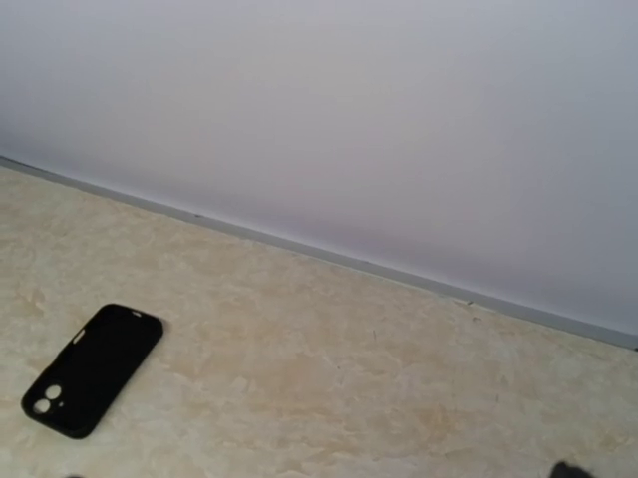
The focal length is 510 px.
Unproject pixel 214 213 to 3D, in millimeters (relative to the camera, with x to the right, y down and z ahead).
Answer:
(-137, -36, 696)

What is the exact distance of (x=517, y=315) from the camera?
0.564m

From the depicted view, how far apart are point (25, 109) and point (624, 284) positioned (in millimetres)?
875

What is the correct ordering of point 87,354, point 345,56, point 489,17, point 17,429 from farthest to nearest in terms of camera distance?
1. point 345,56
2. point 87,354
3. point 489,17
4. point 17,429

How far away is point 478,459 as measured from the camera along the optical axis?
407 millimetres

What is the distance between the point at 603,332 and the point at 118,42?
27.43 inches

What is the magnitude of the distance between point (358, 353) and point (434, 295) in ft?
0.426

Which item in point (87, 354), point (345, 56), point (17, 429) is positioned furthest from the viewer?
point (345, 56)

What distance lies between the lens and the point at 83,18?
59.7 centimetres

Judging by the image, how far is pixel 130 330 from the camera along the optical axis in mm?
496

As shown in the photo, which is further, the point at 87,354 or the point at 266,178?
the point at 266,178

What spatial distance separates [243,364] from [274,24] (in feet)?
1.157

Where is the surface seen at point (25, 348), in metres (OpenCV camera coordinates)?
(-0.294, 0.111, 0.470)

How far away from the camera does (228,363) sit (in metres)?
0.479

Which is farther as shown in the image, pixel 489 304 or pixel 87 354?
pixel 489 304

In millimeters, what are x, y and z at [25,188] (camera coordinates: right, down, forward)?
(-441, -77, 712)

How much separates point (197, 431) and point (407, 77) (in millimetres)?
391

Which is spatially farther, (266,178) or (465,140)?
(266,178)

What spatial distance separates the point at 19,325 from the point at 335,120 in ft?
1.343

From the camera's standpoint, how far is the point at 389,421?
436 mm

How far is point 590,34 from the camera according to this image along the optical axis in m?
0.407

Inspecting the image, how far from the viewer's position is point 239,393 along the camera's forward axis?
45.2cm

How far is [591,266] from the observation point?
527 millimetres
